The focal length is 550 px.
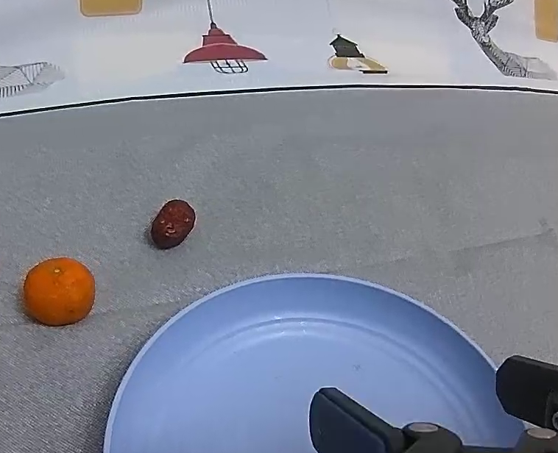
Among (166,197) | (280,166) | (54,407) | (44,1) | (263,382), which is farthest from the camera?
(44,1)

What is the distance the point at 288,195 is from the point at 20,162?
0.625ft

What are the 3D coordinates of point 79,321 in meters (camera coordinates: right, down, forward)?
(-0.104, 0.050, 0.271)

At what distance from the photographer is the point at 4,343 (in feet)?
0.821

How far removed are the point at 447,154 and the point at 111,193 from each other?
0.927ft

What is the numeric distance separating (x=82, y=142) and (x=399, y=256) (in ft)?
0.782

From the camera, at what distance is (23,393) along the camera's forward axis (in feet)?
0.760

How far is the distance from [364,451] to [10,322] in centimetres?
22.0

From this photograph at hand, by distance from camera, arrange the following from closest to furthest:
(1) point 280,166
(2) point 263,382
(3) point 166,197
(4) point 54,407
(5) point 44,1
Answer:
(4) point 54,407 → (2) point 263,382 → (3) point 166,197 → (1) point 280,166 → (5) point 44,1

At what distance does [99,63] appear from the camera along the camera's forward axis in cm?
46.5

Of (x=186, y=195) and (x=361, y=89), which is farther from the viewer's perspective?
(x=361, y=89)

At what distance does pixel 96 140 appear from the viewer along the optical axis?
38.8 centimetres

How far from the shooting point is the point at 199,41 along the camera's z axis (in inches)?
20.23

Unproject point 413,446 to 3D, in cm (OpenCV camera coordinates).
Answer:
(2.6, 3.9, 9.2)

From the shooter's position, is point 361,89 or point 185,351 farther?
point 361,89

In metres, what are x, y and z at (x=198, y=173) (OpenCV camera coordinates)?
(-0.055, -0.037, 0.379)

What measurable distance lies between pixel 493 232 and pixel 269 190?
0.173m

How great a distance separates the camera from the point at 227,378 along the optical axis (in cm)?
26.0

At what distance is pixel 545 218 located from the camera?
42.2 centimetres

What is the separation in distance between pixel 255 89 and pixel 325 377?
0.947 feet

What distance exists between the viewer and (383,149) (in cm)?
44.3

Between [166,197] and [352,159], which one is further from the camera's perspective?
[352,159]

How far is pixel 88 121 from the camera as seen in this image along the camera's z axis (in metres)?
0.405
